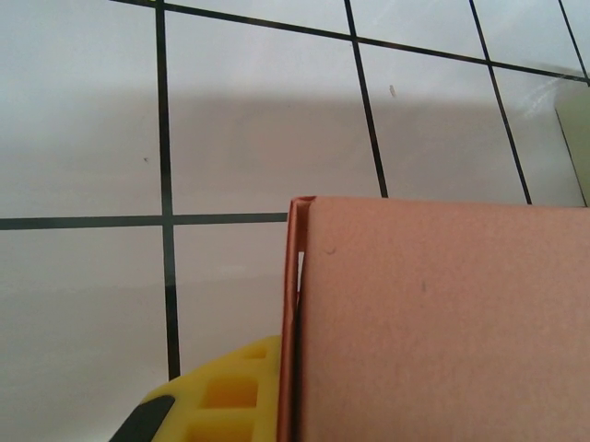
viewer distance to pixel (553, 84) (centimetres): 25.2
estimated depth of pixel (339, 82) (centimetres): 18.6
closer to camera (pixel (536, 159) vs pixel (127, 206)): pixel (127, 206)
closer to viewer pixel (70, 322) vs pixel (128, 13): pixel (70, 322)
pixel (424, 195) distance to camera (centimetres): 18.5
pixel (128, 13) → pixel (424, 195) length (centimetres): 16.0
